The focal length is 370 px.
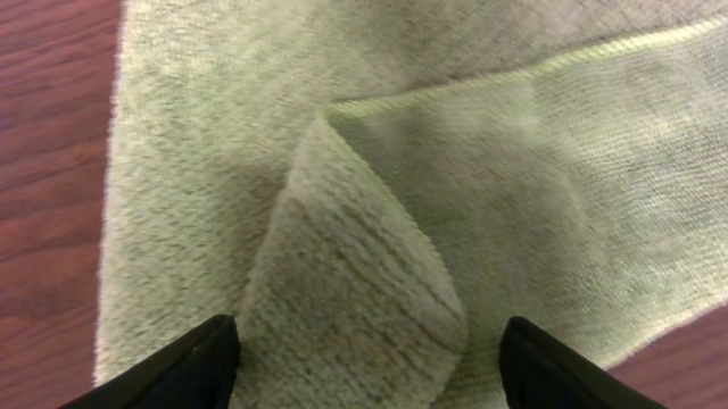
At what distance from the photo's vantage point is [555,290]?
0.11 metres

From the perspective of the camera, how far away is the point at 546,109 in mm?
119

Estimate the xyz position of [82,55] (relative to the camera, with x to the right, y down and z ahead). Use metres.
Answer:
(-0.103, -0.055, 0.133)

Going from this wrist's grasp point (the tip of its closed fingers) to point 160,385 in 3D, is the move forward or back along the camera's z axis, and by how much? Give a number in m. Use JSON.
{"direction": "back", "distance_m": 0.032}

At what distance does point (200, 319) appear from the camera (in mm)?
109

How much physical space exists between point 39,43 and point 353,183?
0.434 feet

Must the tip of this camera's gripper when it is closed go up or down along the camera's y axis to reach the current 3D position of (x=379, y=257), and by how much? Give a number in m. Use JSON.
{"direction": "up", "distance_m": 0.020}

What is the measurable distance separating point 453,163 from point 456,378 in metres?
0.06

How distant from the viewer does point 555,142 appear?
11.8 centimetres

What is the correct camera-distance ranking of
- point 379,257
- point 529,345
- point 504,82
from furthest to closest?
point 504,82 > point 379,257 > point 529,345

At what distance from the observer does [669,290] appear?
0.11 meters

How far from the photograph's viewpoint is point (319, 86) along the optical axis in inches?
4.89

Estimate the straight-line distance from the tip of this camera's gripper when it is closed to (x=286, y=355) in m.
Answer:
0.02

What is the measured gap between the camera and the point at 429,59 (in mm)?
124

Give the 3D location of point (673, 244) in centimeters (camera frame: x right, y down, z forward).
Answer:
(9.1, 1.2, 10.8)

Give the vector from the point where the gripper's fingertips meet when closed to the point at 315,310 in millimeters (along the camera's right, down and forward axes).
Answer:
(-13, -5, 4)

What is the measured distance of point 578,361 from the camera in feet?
0.23

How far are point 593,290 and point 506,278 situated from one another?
2.5 cm

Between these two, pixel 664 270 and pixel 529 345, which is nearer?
pixel 529 345

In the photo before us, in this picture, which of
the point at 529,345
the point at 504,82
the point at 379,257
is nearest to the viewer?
the point at 529,345

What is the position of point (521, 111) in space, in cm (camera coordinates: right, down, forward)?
(5.0, -3.0, 12.0)

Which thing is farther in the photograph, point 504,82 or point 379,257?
point 504,82

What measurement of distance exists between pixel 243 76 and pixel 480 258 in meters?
0.10

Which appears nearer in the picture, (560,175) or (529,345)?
(529,345)

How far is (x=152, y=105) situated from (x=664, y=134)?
16.5 centimetres

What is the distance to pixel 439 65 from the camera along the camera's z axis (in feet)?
0.41

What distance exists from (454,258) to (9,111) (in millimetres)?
164
